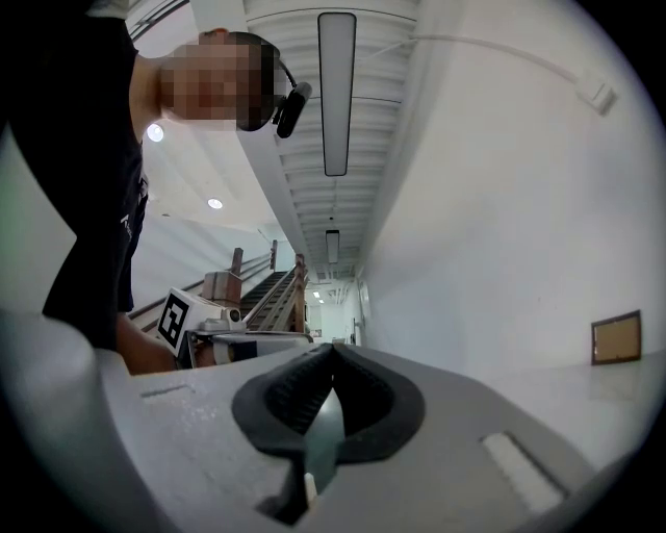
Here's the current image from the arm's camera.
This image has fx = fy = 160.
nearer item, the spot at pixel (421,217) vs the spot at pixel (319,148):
the spot at pixel (421,217)
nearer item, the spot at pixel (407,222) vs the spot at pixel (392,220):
the spot at pixel (407,222)
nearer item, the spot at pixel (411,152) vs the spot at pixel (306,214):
the spot at pixel (411,152)
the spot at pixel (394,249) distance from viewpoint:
1.74 m
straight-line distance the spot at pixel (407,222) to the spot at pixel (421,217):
0.26 m
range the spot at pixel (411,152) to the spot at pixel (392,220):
0.77 m
